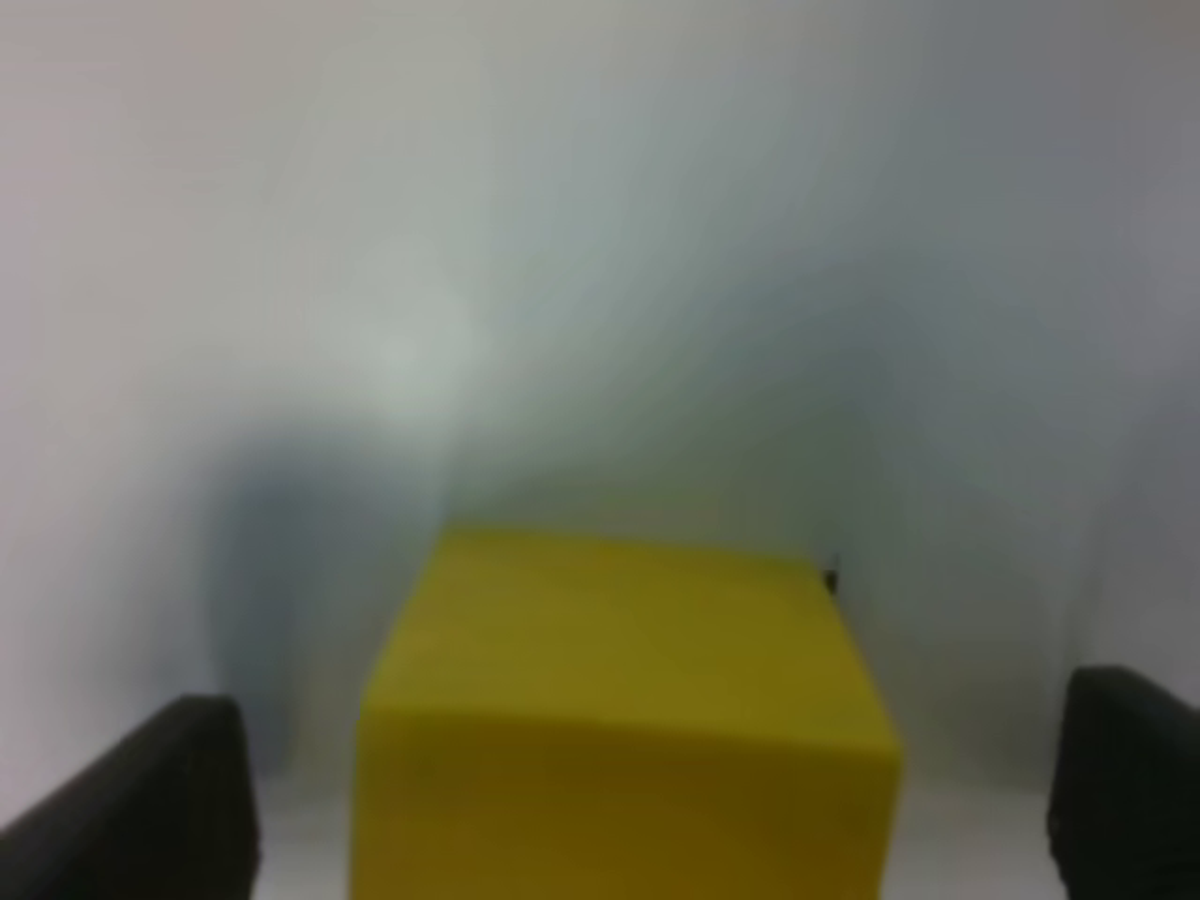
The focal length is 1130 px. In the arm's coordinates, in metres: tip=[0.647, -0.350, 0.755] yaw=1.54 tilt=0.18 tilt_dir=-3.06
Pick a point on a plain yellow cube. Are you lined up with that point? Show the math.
Plain yellow cube: pixel (617, 732)
Spot straight below the gripper: (640, 747)
Gap right in the image ≈ -0.002 m
Gap up in the image ≈ 0.016 m
Image right, in the arm's axes = (cos(yaw), sin(yaw)) = (cos(1.54), sin(1.54)) = (0.031, 1.000)
Image up, in the arm's axes = (-sin(yaw), cos(yaw)) = (-1.000, 0.031)
Move = gap right · image right + gap up · image up = -0.002 · (0.031, 1.000) + 0.016 · (-1.000, 0.031) = (-0.016, -0.002) m
Target = tip + move = (0.647, -0.350) + (-0.016, -0.002) = (0.631, -0.352) m
Distance to move = √((-0.016)² + (-0.002)²) = 0.016 m
Lined up (within 0.02 m)? 0.016 < 0.02, so yes
